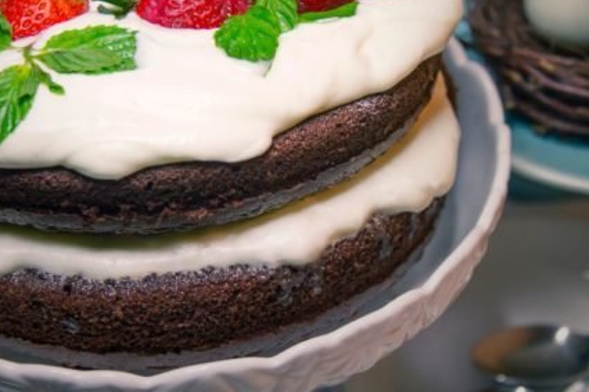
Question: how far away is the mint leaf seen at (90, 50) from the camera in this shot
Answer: 46.5cm

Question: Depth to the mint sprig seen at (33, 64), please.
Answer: 46.2cm

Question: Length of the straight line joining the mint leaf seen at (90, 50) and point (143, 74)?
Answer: 1.8cm

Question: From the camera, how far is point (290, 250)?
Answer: 48.8cm

